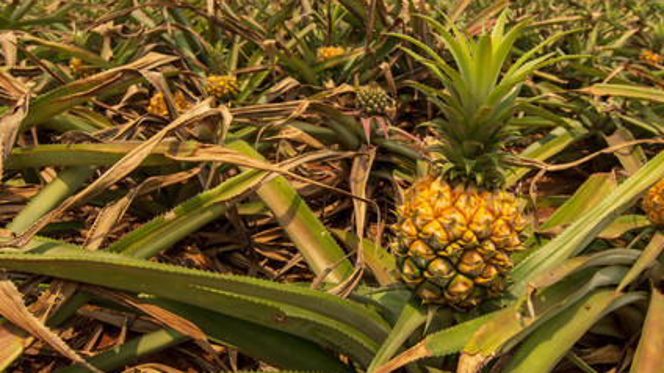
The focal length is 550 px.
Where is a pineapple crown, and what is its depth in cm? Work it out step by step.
Location: (476, 96)
Edge pixels: (465, 182), (501, 10)
Size in pixels = sqrt((501 - 465)^2 + (182 - 10)^2) = 176 px
True size ≈ 16.9 cm
Distance = focal length * true size / size in pixels = 550 * 16.9 / 176 = 52.8 cm
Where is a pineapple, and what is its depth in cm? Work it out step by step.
Location: (465, 174)
Edge pixels: (447, 303), (503, 11)
Size in pixels = sqrt((503 - 447)^2 + (303 - 11)^2) = 297 px
True size ≈ 27.6 cm
Distance = focal length * true size / size in pixels = 550 * 27.6 / 297 = 51.1 cm
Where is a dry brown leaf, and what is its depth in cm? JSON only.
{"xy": [22, 315], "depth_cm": 47.0}
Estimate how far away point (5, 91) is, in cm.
69.8
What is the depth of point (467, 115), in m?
0.526
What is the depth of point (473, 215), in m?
0.498
